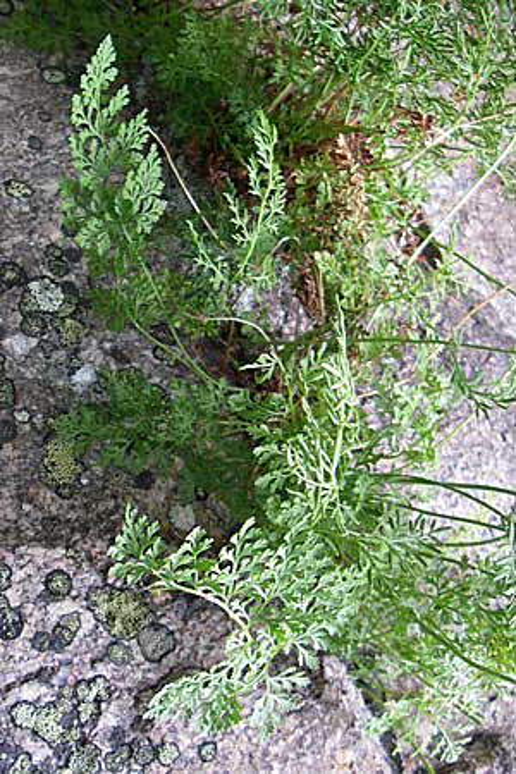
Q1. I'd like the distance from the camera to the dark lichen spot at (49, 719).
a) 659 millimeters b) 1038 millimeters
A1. a)

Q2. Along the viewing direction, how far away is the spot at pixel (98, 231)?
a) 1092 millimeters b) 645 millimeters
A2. b)

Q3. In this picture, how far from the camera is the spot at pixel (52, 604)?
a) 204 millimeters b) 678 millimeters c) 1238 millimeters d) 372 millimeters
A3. b)

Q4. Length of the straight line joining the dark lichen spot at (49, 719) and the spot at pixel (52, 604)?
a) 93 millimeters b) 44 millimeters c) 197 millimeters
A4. b)

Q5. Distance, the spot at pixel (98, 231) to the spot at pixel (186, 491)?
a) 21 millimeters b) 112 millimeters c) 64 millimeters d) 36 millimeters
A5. b)

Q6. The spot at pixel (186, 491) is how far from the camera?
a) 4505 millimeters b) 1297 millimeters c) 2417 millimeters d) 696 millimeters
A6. d)

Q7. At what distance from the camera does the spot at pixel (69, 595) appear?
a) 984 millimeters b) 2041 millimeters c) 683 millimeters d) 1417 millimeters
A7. c)

